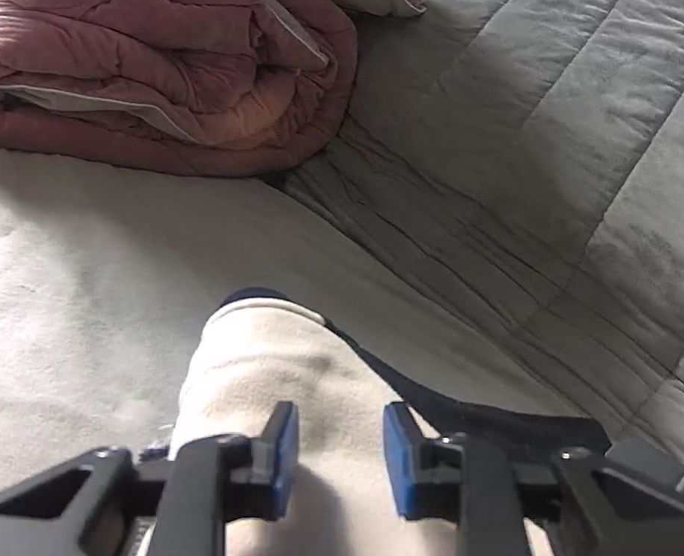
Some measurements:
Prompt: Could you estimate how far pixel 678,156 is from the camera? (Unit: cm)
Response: 46.7 centimetres

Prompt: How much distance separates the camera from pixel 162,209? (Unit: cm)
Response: 50.0 centimetres

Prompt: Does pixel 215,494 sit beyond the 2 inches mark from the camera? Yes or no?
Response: yes

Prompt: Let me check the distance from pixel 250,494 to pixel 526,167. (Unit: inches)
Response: 20.9 inches

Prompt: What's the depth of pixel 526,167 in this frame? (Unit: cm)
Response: 56.1 centimetres

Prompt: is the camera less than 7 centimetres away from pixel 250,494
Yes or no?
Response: no

